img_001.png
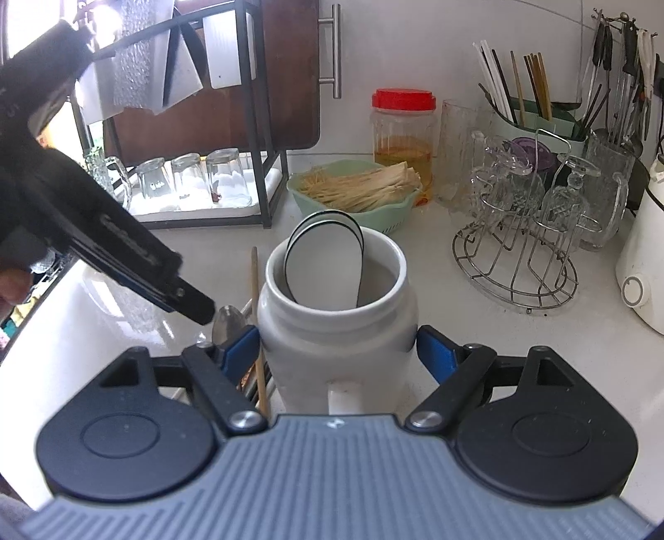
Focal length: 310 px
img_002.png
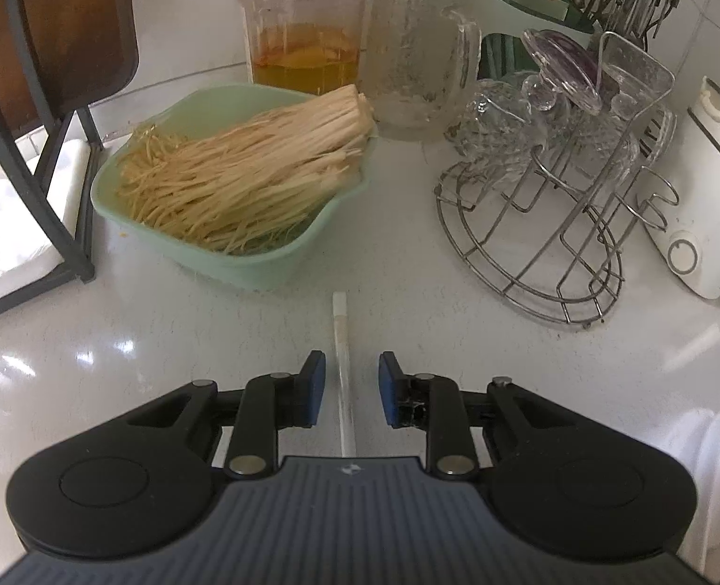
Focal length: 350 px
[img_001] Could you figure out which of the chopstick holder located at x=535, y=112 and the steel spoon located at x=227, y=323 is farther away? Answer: the chopstick holder
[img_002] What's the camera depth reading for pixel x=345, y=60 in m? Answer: 0.215 metres
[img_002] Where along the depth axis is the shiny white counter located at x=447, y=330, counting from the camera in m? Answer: 0.195 metres
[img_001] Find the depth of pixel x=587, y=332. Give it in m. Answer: 0.232 metres
